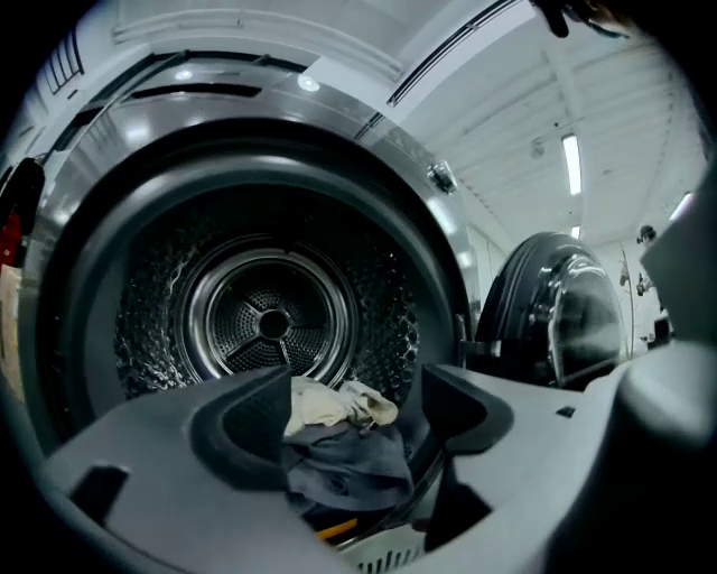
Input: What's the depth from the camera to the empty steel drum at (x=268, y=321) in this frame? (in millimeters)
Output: 493 mm
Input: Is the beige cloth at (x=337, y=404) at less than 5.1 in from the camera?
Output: nope
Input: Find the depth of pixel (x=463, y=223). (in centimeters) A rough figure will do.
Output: 26 cm
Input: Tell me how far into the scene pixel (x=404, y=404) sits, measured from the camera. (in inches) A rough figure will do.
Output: 9 in
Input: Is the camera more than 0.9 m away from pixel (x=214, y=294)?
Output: nope
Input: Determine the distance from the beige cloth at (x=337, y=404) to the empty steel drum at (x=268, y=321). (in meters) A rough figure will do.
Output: 0.37 m
